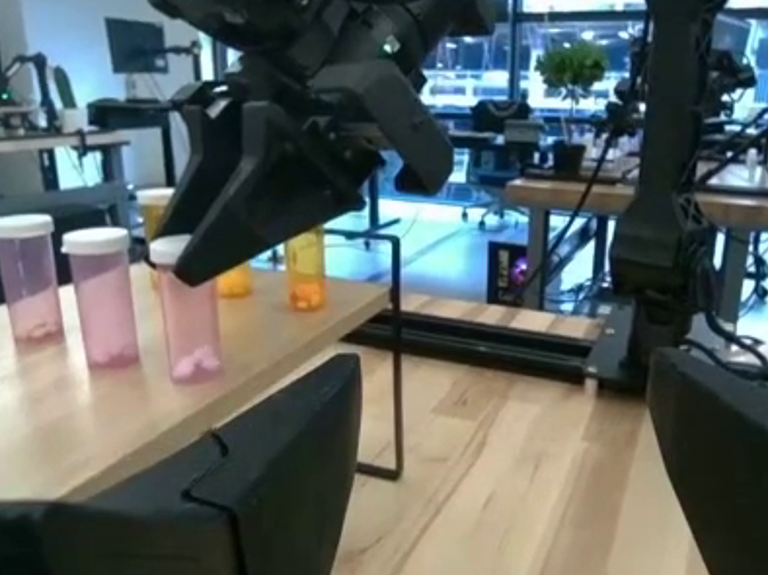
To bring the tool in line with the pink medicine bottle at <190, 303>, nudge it left.
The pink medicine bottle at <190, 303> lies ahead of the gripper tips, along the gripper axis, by 15.8 cm.
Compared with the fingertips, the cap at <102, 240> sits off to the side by 16.0 cm to the left.
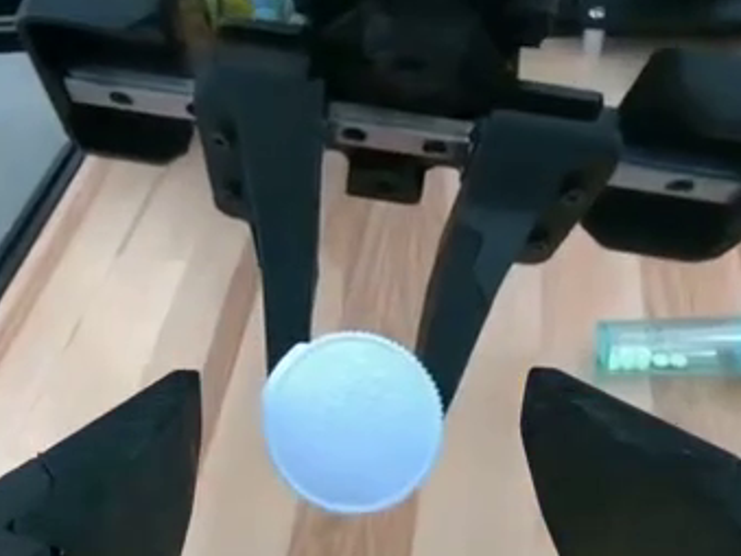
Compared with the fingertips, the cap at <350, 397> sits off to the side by 0.3 cm to the left.
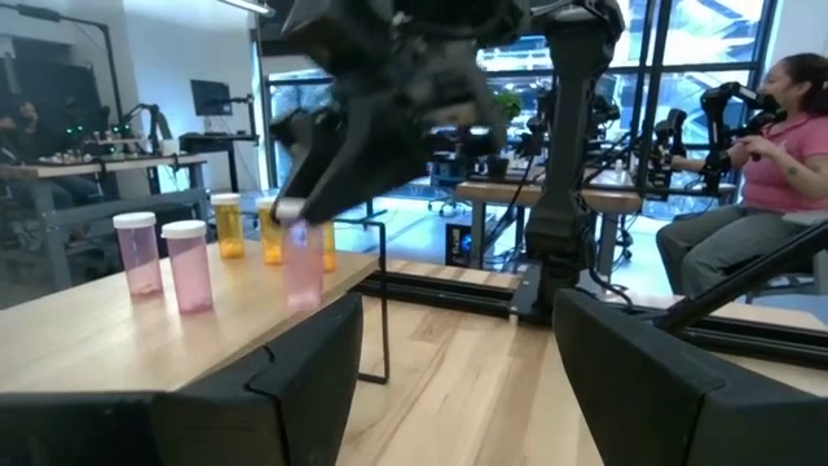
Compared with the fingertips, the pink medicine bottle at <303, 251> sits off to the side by 7.4 cm to the left.
